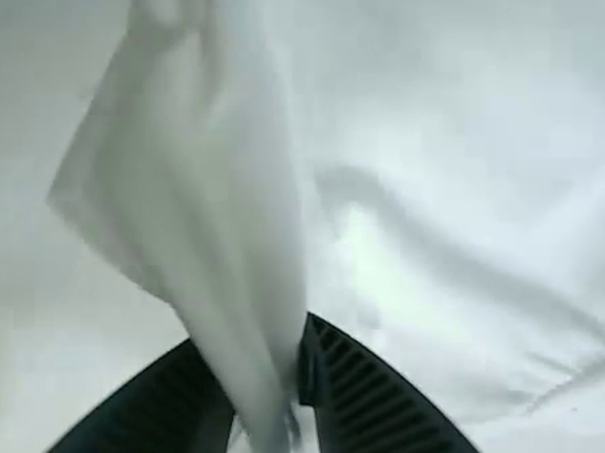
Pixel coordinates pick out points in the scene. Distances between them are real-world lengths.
From point (x=475, y=2) to point (x=38, y=398) it is seventeen centimetres.
The distance between the lens and point (x=425, y=62) is sixteen centimetres.
From the viewpoint of this photo, point (x=38, y=398) is nineteen centimetres away.
Point (x=552, y=248) is at a depth of eighteen centimetres.
The range from the camera to point (x=361, y=172) is seventeen centimetres.
From where the picture was taken, point (x=475, y=2) is about fifteen centimetres away.
